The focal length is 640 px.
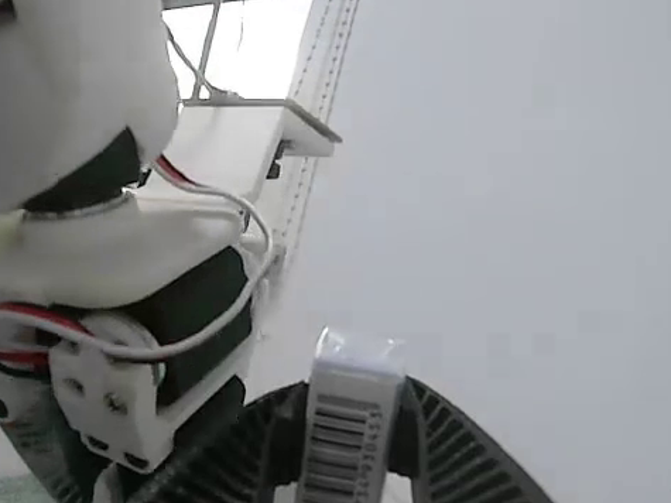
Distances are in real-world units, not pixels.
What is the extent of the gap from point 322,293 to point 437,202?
14.6 centimetres

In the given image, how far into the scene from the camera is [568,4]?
1.783 feet

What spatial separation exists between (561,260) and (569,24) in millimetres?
209

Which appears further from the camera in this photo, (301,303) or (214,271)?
(301,303)

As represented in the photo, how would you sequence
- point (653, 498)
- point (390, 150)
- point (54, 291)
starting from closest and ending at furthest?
point (54, 291)
point (653, 498)
point (390, 150)

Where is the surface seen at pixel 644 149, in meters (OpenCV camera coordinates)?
(0.236, -0.079, 0.474)

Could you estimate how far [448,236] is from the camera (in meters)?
0.55

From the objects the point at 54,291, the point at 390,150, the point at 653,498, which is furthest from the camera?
the point at 390,150

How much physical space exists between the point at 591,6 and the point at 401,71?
18.4 centimetres

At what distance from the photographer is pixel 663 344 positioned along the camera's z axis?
428mm

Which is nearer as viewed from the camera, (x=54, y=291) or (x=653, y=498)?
(x=54, y=291)

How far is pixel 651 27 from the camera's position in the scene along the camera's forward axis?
496 mm

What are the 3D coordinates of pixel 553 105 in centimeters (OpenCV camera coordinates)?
(18.3, -12.3, 52.7)

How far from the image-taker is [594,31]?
524 mm

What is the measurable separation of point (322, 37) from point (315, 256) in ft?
0.83

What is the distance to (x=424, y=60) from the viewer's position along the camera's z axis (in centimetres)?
62.0

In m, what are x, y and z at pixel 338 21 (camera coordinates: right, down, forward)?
(0.004, -0.253, 0.713)

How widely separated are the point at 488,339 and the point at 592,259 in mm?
103

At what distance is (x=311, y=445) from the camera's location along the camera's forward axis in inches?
4.73

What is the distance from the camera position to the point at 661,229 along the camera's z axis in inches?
17.68

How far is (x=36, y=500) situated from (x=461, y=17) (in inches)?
21.64

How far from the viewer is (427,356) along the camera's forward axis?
53.6cm
